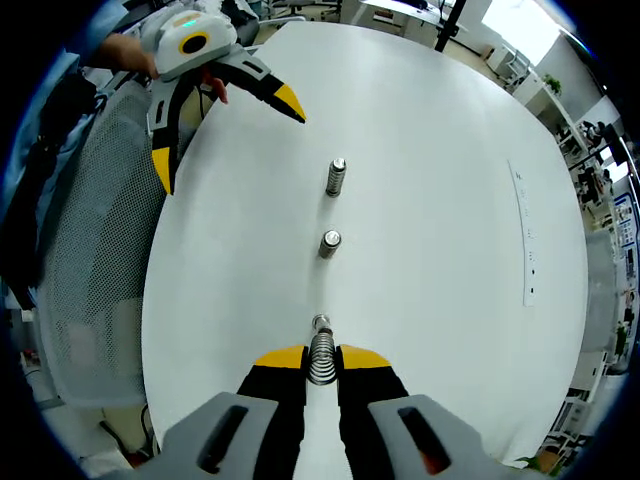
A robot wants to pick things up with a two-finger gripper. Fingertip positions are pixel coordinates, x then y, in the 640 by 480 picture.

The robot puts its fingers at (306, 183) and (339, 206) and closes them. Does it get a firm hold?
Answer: No

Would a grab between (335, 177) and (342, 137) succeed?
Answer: No

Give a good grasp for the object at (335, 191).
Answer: [[316, 176], [352, 185]]

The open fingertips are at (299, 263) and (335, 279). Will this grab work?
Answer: No

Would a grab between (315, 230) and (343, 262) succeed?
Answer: Yes

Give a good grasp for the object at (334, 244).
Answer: [[310, 239], [346, 255]]

